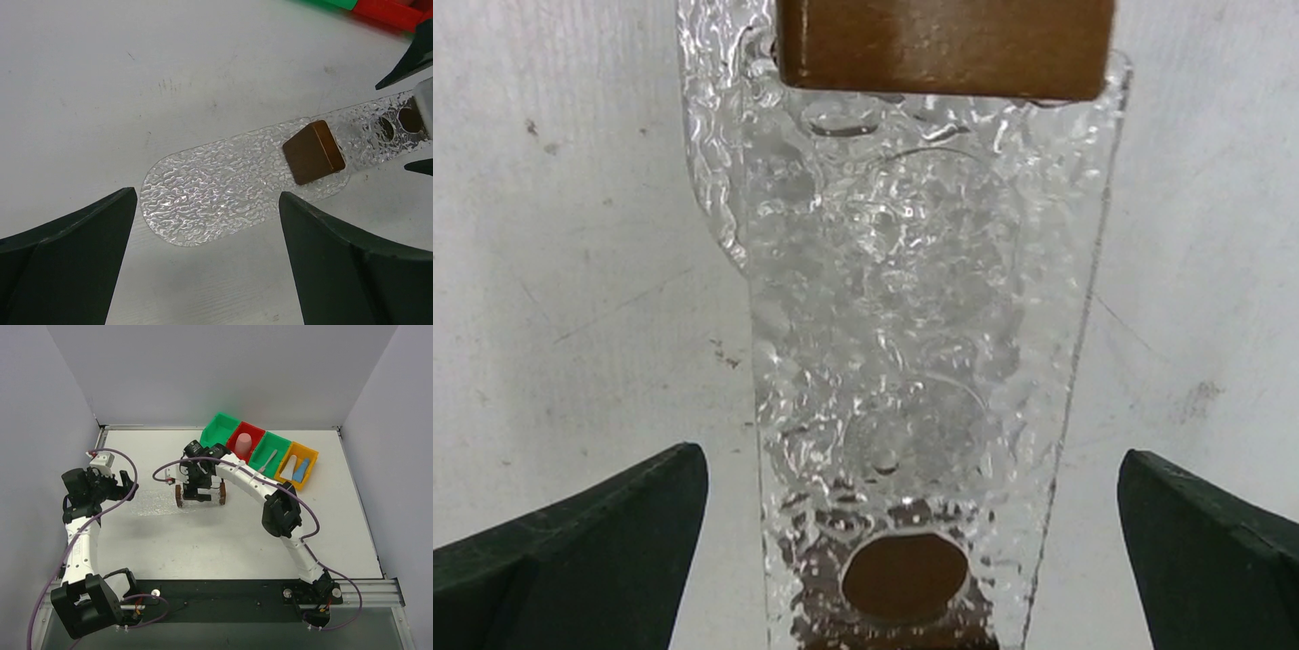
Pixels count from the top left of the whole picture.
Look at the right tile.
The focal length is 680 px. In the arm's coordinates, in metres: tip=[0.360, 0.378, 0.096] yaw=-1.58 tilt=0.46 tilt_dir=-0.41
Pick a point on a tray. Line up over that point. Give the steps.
Tray: at (912, 313)
Spot straight below the gripper: (866, 327)
Gap right in the image ≈ 0.003 m
Gap up in the image ≈ 0.032 m
Image right, in the arm's axes = (cos(yaw), sin(yaw)) = (cos(-1.58), sin(-1.58)) = (-0.009, -1.000)
Image up, in the arm's axes = (-sin(yaw), cos(yaw)) = (1.000, -0.009)
Move = gap right · image right + gap up · image up = 0.003 · (-0.009, -1.000) + 0.032 · (1.000, -0.009) = (0.032, -0.003) m
New position = tip + move = (0.360, 0.378) + (0.032, -0.003) = (0.392, 0.375) m
Distance to move = √(0.032² + (-0.003)²) = 0.032 m
Already lined up (within 0.02 m)? 0.032 ≥ 0.02, so no
